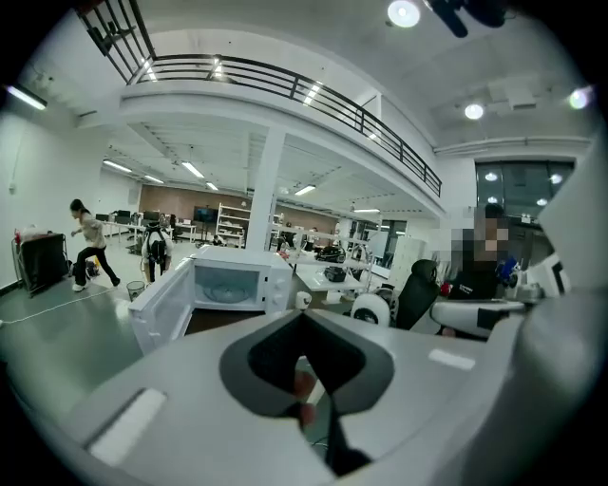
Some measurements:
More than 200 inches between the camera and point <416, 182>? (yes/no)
No.
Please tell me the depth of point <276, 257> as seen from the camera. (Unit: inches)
29.5 inches.
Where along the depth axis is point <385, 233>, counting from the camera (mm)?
5364 millimeters.
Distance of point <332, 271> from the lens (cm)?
241.4 centimeters.
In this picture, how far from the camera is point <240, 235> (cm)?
546.7 centimeters.
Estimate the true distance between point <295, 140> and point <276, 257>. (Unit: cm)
163.6 centimeters.
